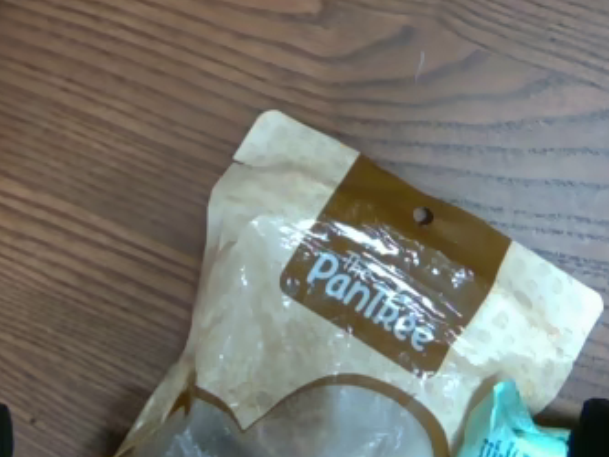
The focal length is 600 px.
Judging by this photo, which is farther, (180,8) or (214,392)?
(180,8)

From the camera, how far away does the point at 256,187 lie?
22.9 cm

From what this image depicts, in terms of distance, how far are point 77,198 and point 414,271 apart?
0.489 ft

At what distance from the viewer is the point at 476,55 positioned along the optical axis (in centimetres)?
24.2

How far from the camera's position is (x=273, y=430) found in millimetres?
220

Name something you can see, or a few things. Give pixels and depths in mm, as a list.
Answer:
- tan Panitee pouch (392, 280): 225 mm

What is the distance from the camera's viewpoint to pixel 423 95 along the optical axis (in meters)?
0.244

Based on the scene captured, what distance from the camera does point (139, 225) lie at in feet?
0.844

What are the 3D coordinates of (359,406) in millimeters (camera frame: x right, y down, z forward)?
(20, 67, 226)

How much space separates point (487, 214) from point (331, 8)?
107mm

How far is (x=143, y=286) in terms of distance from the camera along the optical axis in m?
0.257

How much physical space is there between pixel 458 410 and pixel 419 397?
0.59 inches

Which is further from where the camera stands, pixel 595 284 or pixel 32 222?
pixel 32 222

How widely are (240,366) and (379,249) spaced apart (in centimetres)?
6.7

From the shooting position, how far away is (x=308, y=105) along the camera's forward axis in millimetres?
249

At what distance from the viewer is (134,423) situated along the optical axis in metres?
0.258

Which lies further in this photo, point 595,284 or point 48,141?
point 48,141

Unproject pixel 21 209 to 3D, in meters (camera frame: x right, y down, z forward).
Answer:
(-0.128, -0.009, 0.263)
